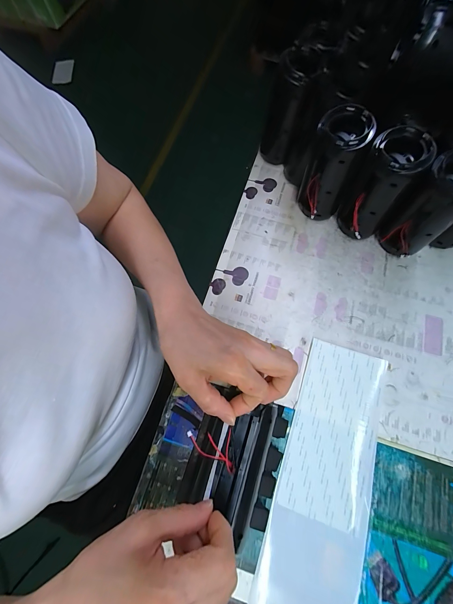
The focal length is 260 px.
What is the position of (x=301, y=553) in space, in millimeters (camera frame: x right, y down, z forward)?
(79, 265, 280)

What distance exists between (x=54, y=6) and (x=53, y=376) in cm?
284.9

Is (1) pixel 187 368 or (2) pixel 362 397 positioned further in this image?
(2) pixel 362 397

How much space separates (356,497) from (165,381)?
0.279 m

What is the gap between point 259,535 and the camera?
286 mm

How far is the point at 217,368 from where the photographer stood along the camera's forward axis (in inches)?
9.11

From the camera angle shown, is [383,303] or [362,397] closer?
[362,397]

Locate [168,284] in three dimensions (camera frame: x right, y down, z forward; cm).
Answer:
(-6.2, -1.8, 28.2)

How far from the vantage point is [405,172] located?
282 millimetres

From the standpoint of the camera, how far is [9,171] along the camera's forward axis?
0.175m

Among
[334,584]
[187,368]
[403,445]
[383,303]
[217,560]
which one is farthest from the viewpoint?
[383,303]

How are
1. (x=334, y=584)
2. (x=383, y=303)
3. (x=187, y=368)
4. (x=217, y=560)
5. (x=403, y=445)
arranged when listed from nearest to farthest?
(x=217, y=560), (x=187, y=368), (x=334, y=584), (x=403, y=445), (x=383, y=303)

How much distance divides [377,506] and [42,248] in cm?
41.4

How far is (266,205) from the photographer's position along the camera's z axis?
0.436 meters

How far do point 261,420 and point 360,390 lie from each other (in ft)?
0.463

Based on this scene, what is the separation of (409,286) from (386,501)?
0.275 m

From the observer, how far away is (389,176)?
0.293 m

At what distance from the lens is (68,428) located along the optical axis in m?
0.224

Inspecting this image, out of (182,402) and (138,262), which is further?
(182,402)

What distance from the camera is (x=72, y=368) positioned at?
21.9 centimetres

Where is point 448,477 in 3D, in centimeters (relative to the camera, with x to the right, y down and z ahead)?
(25.4, 20.1, 30.3)

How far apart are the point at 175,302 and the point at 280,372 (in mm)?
125

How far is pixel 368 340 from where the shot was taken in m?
0.358
